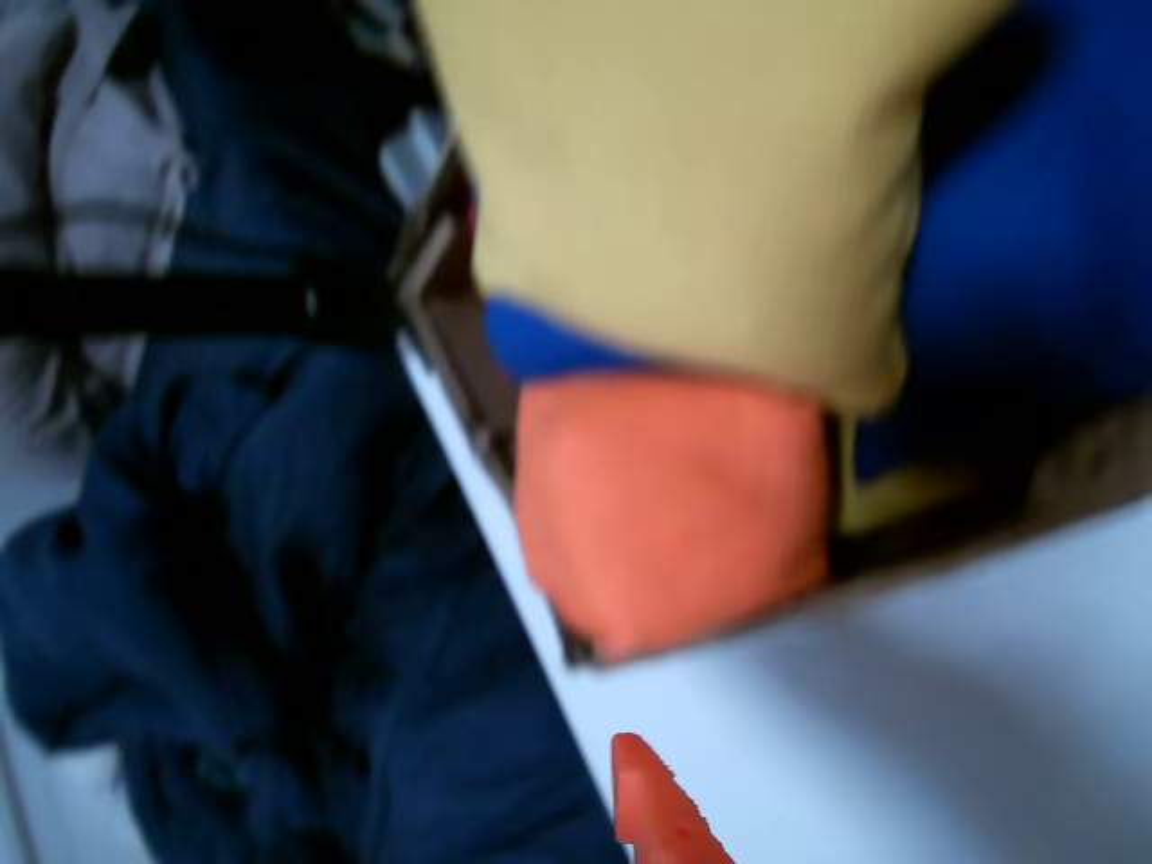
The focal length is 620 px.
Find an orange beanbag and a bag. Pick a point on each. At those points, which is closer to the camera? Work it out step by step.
Orange beanbag: at (675, 506), depth ≈ 11.9 cm
Bag: at (693, 162), depth ≈ 8.5 cm
Comparison: 8.5 < 11.9
Closer: bag
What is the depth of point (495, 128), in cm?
10.4
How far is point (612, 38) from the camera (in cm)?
7.9
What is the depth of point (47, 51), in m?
0.519
